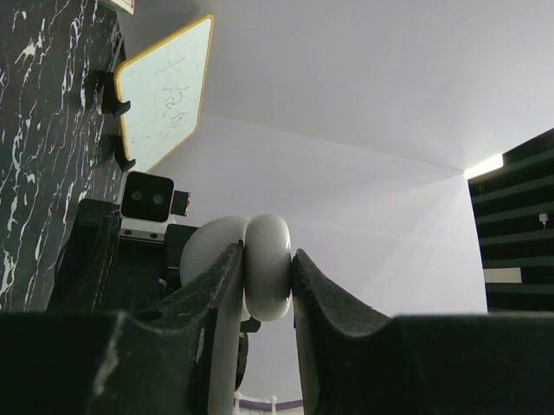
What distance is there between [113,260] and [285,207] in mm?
683

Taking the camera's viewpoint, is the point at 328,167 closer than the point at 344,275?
No

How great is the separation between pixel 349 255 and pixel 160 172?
0.496 metres

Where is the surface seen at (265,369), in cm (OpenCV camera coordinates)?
(-1.2, 34.4, 72.7)

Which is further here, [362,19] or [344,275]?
[344,275]

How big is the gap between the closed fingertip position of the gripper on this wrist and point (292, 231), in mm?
680

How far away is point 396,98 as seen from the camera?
0.736 m

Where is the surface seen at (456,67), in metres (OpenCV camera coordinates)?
(0.349, -0.267, 0.631)

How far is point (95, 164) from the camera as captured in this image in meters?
0.502

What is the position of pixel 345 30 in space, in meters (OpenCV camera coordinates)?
(0.125, -0.298, 0.559)

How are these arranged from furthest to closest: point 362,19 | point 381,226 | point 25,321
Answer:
point 381,226 > point 362,19 > point 25,321

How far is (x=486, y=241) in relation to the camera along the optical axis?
86.89 inches

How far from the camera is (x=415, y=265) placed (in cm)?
87.8

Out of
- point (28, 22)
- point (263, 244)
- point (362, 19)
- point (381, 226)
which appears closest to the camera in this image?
point (263, 244)

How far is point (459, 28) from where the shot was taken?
548 mm

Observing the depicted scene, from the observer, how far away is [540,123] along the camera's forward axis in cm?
77.9

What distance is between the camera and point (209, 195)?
2.619 feet

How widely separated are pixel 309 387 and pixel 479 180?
2741 mm

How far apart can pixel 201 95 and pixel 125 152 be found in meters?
0.206

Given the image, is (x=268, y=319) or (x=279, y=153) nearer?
(x=268, y=319)

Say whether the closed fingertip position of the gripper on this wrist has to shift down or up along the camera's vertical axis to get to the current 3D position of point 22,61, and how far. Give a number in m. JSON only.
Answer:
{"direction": "up", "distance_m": 0.136}

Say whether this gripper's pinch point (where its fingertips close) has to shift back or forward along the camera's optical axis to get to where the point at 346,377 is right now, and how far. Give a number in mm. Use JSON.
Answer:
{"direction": "back", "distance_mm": 97}

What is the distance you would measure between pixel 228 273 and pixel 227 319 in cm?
1.7

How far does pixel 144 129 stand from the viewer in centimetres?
58.6

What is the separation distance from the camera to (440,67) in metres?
0.634

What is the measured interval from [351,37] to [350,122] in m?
0.278

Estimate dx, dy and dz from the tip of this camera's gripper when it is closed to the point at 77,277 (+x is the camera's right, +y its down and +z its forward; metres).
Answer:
(-0.112, 0.021, 0.049)
